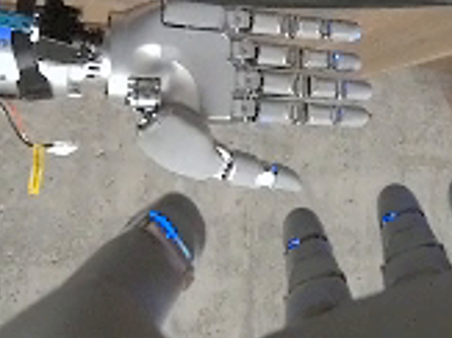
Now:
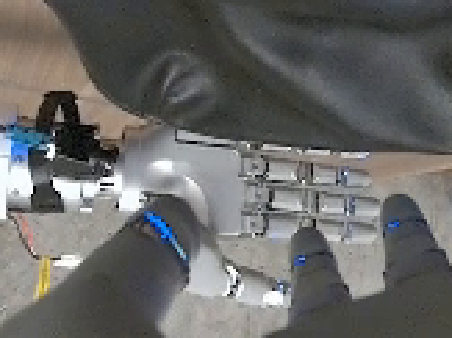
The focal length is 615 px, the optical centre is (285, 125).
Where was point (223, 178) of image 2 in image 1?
[212, 62]
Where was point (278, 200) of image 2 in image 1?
[269, 85]
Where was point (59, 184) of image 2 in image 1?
[45, 68]
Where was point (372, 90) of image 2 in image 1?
out of view
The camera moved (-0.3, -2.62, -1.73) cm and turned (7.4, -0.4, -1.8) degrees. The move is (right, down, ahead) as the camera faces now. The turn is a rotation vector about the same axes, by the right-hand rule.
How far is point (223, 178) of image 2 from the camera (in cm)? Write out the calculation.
Match in image 1: (212, 62)
Lens distortion: small, but non-square pixels can throw off triangulation
Depth: about 51.5 cm
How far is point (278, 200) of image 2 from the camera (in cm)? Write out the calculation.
Match in image 1: (269, 85)
Lens distortion: small, but non-square pixels can throw off triangulation
Depth: about 53.6 cm
